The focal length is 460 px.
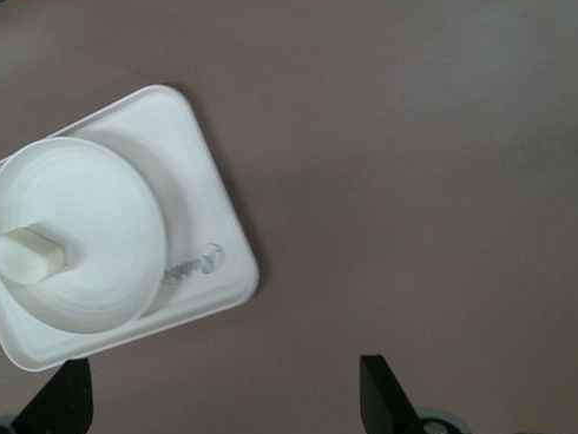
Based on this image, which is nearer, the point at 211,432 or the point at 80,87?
the point at 80,87

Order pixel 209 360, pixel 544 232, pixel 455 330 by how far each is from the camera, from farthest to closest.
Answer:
pixel 209 360 → pixel 455 330 → pixel 544 232

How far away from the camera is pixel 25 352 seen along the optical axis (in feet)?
1.612

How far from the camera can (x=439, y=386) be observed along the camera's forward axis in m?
0.429

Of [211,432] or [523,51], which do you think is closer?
[523,51]

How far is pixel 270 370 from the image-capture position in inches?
17.76

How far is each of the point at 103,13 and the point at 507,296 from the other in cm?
44.1

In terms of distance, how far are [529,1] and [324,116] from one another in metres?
0.177

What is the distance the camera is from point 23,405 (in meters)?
0.507

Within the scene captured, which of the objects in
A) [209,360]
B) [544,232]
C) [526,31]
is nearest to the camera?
[526,31]

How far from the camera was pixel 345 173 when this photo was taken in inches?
15.88

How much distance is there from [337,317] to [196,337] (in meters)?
0.143

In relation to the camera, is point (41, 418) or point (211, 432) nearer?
point (41, 418)

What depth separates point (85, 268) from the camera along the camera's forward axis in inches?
18.00

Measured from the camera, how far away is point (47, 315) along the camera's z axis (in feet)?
1.552

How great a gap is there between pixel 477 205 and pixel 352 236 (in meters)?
0.107

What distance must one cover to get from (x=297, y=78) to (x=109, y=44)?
0.595 ft

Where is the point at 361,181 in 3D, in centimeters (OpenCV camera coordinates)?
(6.2, -3.2, 40.2)

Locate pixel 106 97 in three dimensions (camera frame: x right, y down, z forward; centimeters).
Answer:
(-17.4, -11.4, 42.0)

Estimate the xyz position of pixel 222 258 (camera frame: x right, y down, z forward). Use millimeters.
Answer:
(-64, 40, 433)

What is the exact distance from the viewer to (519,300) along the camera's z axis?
0.404 m

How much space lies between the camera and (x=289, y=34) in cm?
38.6

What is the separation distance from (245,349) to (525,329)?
0.251 meters
